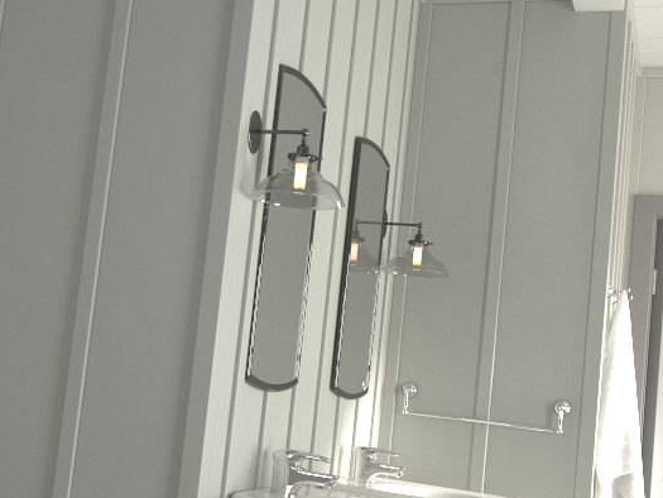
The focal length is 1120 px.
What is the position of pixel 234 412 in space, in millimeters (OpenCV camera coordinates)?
(-244, 411, 2804)

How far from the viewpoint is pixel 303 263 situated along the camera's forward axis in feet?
10.7

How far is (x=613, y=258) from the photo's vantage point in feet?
14.6

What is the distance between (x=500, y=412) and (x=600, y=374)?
0.37m

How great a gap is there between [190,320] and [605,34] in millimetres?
2312

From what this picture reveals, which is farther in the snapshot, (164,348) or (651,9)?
(651,9)

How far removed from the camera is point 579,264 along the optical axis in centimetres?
423

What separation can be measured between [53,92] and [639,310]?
3.10m

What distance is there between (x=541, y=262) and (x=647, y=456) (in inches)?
52.0

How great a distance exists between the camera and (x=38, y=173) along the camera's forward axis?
9.45 ft

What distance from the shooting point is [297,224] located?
3.17m

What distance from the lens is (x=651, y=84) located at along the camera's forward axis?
208 inches

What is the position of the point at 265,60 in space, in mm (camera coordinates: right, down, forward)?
(-169, -488, 2895)

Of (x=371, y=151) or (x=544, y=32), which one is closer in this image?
(x=371, y=151)

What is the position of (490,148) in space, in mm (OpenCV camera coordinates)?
(592, -380, 4374)

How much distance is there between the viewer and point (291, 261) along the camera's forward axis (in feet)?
10.3

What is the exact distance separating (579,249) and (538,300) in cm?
23

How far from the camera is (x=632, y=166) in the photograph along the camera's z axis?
5231 millimetres

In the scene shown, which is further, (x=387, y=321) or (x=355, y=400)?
(x=387, y=321)

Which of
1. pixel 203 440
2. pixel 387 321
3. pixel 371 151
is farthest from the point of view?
pixel 387 321

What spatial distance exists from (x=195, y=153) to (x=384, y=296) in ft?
5.32

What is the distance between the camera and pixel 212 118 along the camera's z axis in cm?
276

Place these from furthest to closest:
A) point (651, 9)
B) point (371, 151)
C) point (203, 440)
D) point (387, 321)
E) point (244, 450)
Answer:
point (651, 9)
point (387, 321)
point (371, 151)
point (244, 450)
point (203, 440)
